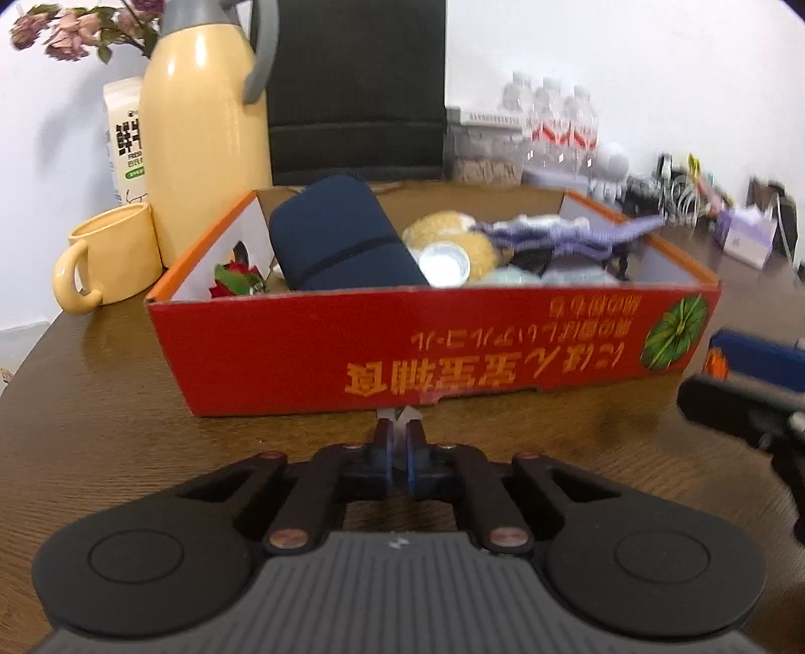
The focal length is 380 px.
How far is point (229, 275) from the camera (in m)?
0.178
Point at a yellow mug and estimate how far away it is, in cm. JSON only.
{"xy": [109, 262], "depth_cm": 26.9}
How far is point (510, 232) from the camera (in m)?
0.224
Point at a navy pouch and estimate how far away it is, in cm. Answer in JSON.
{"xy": [341, 235], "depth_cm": 20.4}
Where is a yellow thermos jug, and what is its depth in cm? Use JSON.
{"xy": [207, 131], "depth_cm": 27.2}
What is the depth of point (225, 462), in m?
0.160
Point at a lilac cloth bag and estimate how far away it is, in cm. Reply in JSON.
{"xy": [569, 234], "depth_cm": 19.8}
